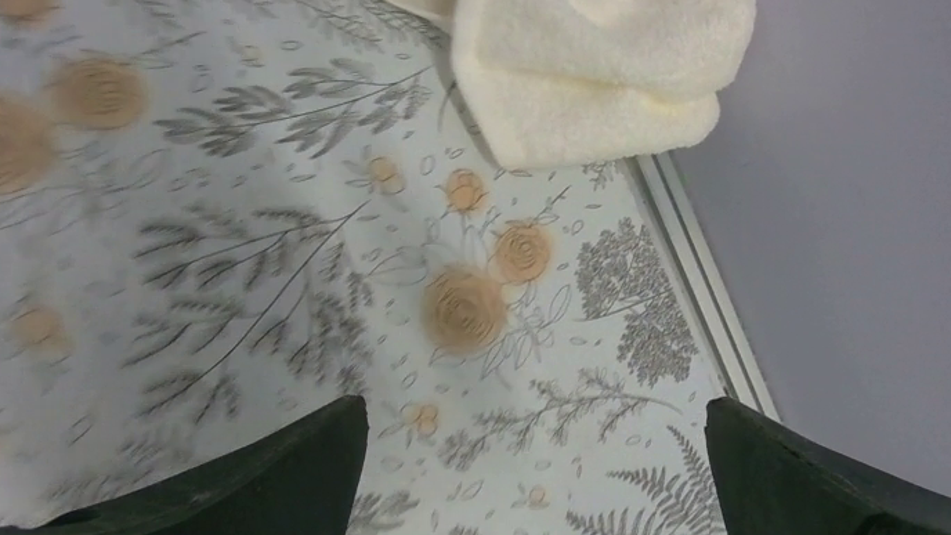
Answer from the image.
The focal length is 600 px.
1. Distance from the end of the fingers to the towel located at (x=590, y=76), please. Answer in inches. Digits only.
6.8
